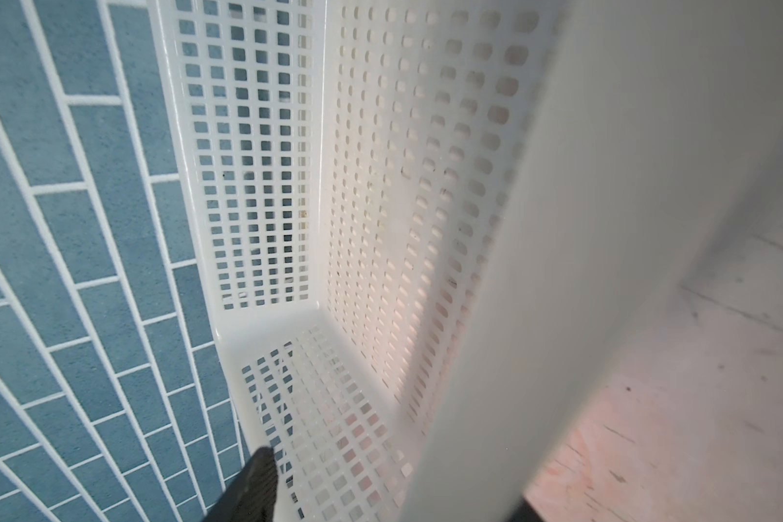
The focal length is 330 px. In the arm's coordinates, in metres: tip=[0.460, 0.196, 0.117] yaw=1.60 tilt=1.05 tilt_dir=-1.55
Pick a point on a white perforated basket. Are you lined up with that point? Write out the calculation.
White perforated basket: pixel (394, 170)
Spot straight below the gripper: (560, 346)
Error right in the image ≈ -0.126 m
Error up in the image ≈ 0.049 m
Image right, in the arm's axes = (cos(yaw), sin(yaw)) = (cos(1.60), sin(1.60)) = (-0.029, 1.000)
Image up, in the arm's axes = (-sin(yaw), cos(yaw)) = (-1.000, -0.029)
Move = error right · image right + error up · image up = -0.126 · (-0.029, 1.000) + 0.049 · (-1.000, -0.029) = (-0.045, -0.127) m
New position = tip + move = (0.460, 0.196) + (-0.045, -0.127) = (0.415, 0.069) m
Distance to move = √((-0.045)² + (-0.127)²) = 0.135 m
Lined up (within 0.02 m)? 0.135 ≥ 0.02, so no
